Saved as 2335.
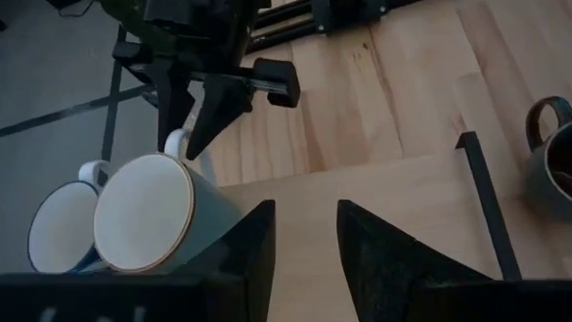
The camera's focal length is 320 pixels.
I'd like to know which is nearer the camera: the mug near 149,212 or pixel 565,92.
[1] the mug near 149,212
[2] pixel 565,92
[1]
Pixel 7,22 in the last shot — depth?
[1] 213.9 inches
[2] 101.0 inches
[2]
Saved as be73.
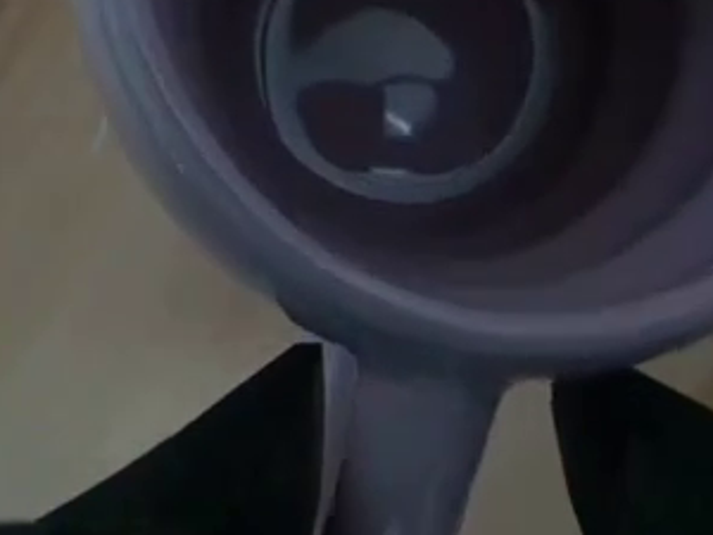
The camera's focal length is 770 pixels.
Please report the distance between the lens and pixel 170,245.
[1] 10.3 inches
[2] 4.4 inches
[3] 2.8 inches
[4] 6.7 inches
[4]
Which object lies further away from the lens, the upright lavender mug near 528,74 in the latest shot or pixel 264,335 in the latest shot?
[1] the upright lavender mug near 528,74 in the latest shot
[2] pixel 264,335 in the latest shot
[2]
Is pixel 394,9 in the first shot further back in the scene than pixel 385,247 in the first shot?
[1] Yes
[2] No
[1]
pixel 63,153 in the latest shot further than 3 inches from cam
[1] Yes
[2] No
[1]
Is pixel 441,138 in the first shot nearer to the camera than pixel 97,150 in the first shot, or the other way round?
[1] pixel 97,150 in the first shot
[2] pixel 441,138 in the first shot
[2]
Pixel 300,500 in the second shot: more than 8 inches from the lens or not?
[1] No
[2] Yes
[1]
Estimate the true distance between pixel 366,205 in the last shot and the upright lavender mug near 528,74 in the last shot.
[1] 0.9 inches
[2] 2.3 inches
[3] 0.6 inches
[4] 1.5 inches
[4]
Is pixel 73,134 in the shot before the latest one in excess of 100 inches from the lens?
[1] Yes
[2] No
[2]
